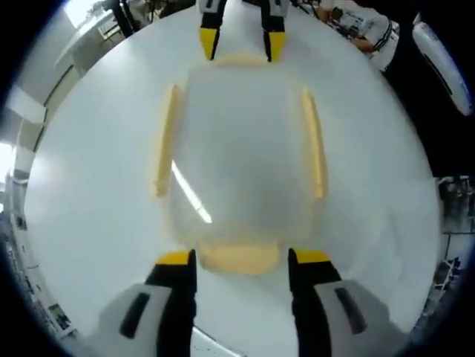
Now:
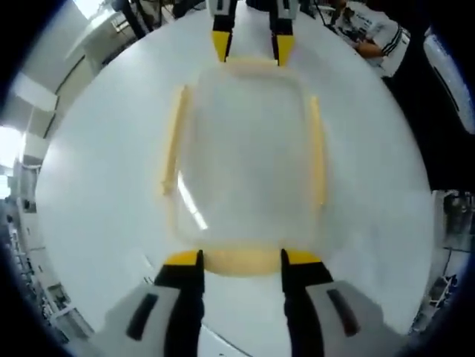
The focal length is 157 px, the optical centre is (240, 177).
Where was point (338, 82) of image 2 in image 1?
[332, 78]
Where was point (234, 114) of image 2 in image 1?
[230, 111]
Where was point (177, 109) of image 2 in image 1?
[166, 109]
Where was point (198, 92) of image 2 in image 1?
[189, 90]
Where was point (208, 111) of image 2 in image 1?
[201, 109]
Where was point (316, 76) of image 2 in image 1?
[310, 71]
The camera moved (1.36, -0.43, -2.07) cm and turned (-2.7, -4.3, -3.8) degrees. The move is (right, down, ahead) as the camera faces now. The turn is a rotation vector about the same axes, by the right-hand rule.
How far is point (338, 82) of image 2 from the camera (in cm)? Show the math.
In image 1: (332, 78)
Lens distortion: too large to triangulate
Depth ≈ 19.3 cm
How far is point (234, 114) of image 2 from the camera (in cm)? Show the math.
In image 1: (230, 111)
Lens distortion: too large to triangulate
Depth ≈ 18.7 cm
